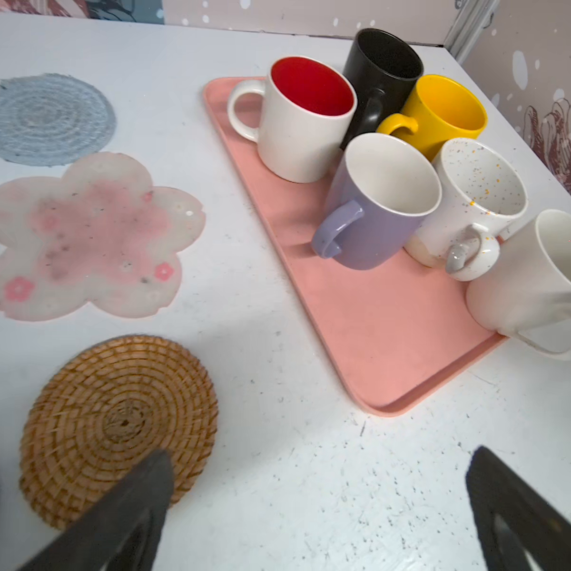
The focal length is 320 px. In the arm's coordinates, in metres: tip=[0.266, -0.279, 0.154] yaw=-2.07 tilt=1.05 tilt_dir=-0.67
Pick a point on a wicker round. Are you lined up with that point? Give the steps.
Wicker round: at (120, 420)
Going straight down, the gripper lands at: (249, 481)
Offset right in the image: about -0.084 m
Offset up in the image: about 0.029 m
Image right, in the arm's axes = (cos(yaw), sin(yaw)) = (cos(-2.07), sin(-2.07)) = (-0.479, -0.878)
Image up, in the arm's axes = (-sin(yaw), cos(yaw)) = (0.878, -0.479)
Move = offset right * image right + offset up * image up = -0.084 * (-0.479, -0.878) + 0.029 * (0.878, -0.479) = (0.066, 0.060) m
Target = tip + move = (0.266, -0.279) + (0.066, 0.060) = (0.332, -0.219) m
Length of the move = sqrt(0.066^2 + 0.060^2) = 0.089 m
Lined up (within 0.02 m)? 0.089 >= 0.02, so no
